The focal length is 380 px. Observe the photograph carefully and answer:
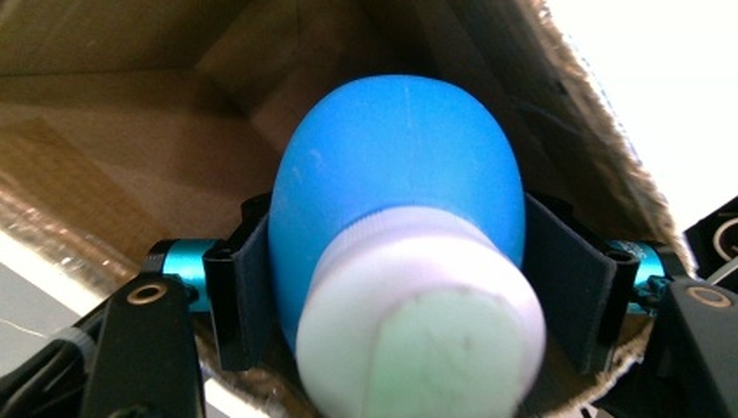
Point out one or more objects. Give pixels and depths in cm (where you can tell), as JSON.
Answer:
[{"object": "blue bottle", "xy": [395, 187]}, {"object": "white cap", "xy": [422, 321], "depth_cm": 5.2}]

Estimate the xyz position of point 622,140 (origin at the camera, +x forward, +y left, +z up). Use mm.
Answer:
(70, -48, 13)

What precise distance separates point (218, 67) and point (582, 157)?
0.200 m

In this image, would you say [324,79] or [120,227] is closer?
[120,227]

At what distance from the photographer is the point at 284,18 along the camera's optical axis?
0.210 meters

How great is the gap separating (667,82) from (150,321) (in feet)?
0.961

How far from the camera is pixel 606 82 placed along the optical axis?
22.7 centimetres

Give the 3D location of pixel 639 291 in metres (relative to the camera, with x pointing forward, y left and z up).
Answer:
(0.072, -0.053, -0.016)

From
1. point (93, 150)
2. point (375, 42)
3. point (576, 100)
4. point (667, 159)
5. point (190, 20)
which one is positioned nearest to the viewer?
point (576, 100)

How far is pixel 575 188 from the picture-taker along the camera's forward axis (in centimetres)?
8.7

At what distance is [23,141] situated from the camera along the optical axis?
0.272 ft

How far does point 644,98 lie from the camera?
0.761 feet

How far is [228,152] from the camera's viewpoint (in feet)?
0.551

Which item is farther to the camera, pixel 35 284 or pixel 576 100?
pixel 35 284

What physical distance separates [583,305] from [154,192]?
109mm

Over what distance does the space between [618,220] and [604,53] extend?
192mm

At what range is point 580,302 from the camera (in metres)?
0.074

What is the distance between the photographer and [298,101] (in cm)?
22.4
